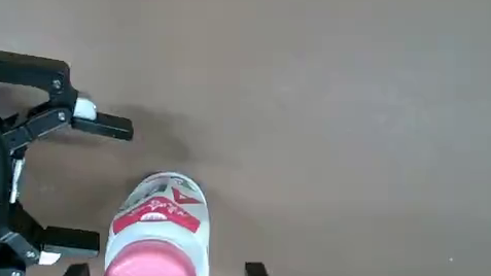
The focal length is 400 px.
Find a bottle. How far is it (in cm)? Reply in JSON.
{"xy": [156, 247], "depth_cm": 14.5}
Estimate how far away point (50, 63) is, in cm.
22.2
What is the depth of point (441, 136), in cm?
35.8
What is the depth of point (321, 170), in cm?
35.7
